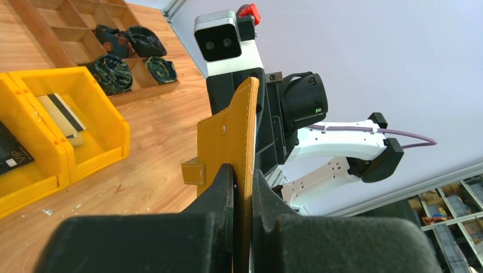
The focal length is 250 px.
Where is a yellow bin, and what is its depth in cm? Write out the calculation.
Pixel: (69, 82)
Endpoints: (51, 69), (106, 166)
Size in the image = √((106 − 51)² + (166 − 69)²) = 112 px
Physical size ≈ 18.4 cm
Distance from the camera = focal length × physical size / size in the image = 250 × 18.4 / 112 = 41.1 cm
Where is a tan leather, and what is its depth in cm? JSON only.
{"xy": [226, 129], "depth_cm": 14.4}
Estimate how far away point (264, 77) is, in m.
0.240
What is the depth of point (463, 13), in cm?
64.6
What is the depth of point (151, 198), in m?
0.515
